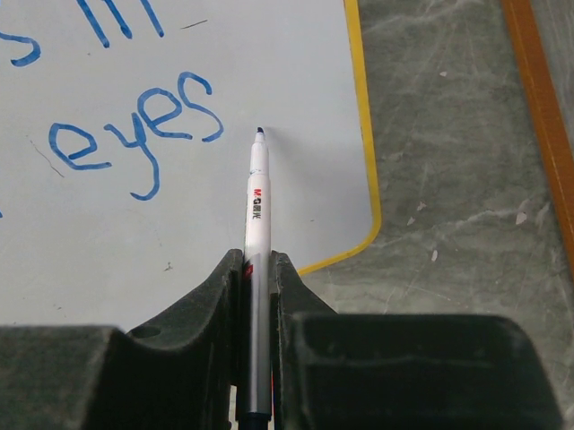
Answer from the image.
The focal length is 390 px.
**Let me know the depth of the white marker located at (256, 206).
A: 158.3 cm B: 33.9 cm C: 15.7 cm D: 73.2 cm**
C

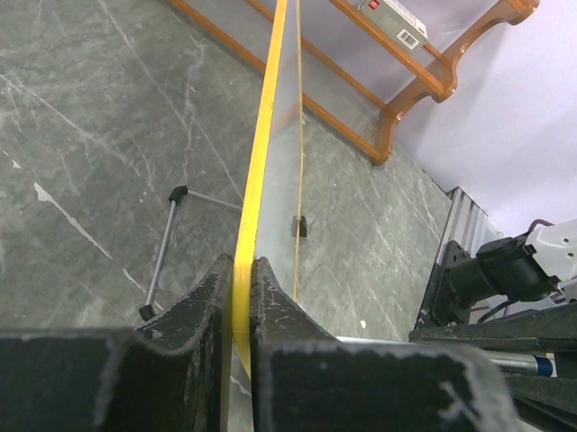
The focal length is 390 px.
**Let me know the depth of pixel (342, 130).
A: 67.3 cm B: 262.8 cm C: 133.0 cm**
A

